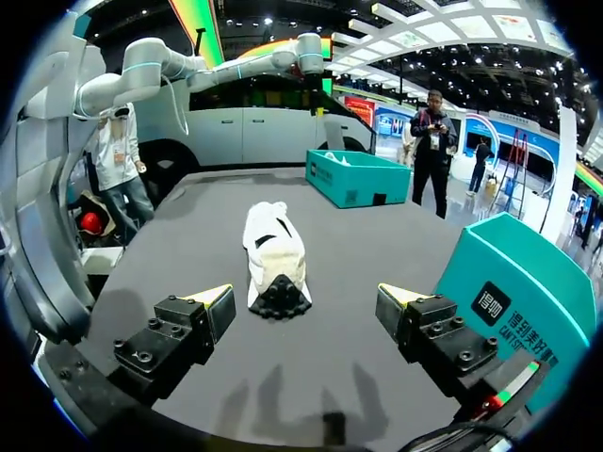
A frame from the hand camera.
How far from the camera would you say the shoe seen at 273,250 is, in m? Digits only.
0.224
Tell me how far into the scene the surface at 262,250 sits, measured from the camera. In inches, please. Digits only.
9.0
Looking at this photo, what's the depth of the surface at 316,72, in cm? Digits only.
63.5
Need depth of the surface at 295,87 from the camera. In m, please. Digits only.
2.366
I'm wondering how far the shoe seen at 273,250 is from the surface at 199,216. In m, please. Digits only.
0.417
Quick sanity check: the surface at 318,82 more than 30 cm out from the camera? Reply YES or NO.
YES
